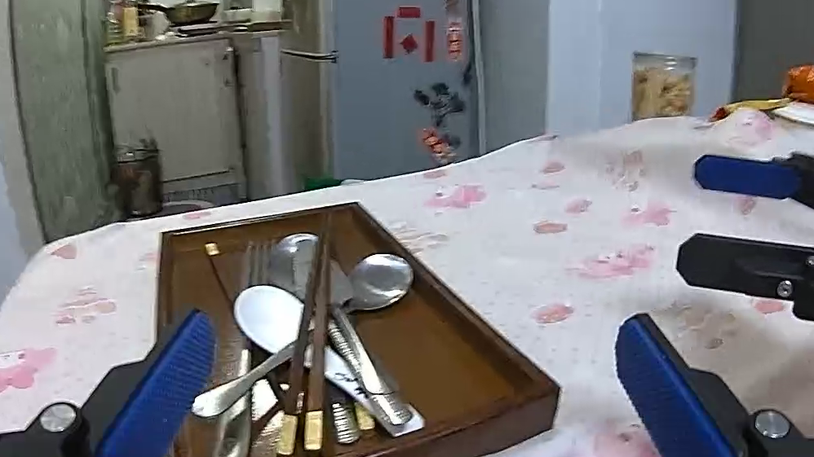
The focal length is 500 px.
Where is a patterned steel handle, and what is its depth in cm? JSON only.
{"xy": [368, 380], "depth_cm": 22.5}
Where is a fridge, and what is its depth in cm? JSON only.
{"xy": [392, 41], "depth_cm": 113.8}
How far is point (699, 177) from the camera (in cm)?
22.7
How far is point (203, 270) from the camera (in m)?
0.354
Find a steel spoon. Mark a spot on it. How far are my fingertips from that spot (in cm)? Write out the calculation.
Where the fingertips would meet: pixel (410, 303), depth ≈ 13.1 cm
Steel spoon: pixel (382, 282), depth ≈ 31.7 cm
Forward = object depth − fingertip depth = 31.7 − 13.1 = 18.6 cm
Right of the fingertips ≈ -1.9 cm
Down from the fingertips ≈ 3.6 cm
Distance = √(forward² + right² + down²) = √(18.6² + (-1.9)² + 3.6²) = 19.0 cm
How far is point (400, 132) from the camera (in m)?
1.205
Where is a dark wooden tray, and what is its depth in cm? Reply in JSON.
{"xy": [474, 367], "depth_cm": 25.3}
